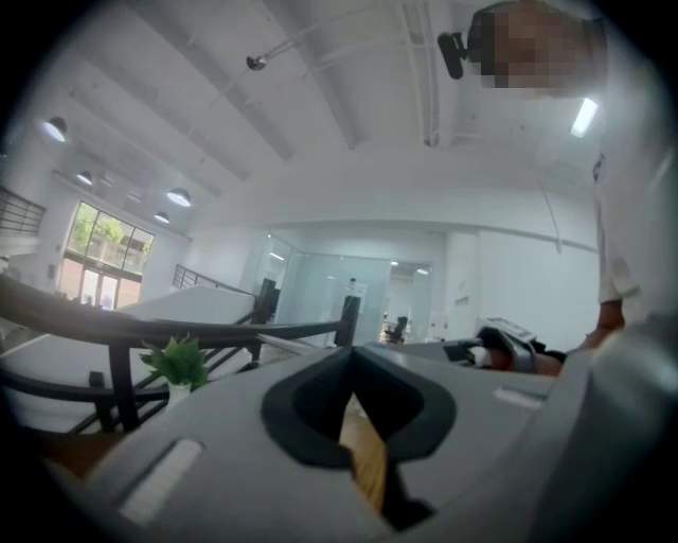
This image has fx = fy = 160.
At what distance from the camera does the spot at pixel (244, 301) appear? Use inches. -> 82.0 in.
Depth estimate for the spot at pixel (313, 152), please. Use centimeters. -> 269.6 cm.
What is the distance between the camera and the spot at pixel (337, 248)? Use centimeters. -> 426.9 cm.
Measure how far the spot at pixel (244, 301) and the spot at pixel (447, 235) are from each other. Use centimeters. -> 411.6 cm.
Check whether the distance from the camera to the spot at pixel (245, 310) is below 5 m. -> Yes.
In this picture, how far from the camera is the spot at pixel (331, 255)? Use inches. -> 172.0 in.
